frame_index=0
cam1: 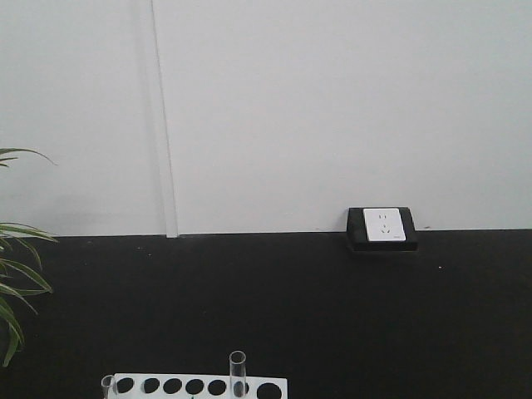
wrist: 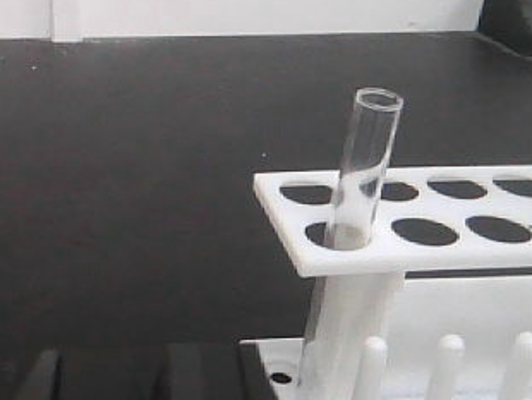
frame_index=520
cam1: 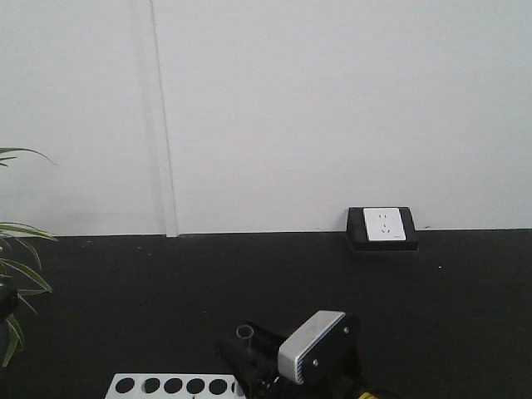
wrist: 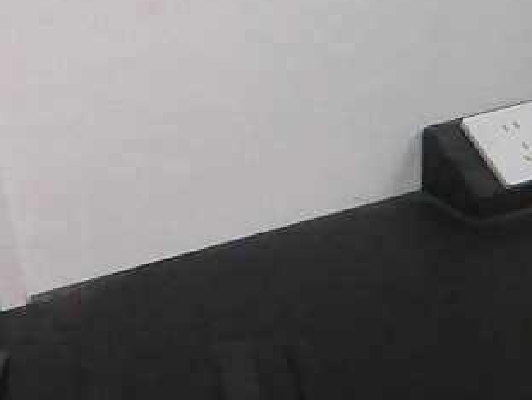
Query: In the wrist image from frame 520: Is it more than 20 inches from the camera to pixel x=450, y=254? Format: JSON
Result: {"estimate": true}
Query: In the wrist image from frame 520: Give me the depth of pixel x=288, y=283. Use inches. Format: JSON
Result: {"estimate_in": 29.4}
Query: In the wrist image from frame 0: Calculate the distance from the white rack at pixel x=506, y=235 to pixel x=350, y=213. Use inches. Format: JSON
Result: {"estimate_in": 2.8}
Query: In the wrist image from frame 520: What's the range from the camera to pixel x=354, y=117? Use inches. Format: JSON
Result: {"estimate_in": 32.9}
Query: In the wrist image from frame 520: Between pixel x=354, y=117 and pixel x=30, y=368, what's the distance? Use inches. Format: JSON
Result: {"estimate_in": 29.2}
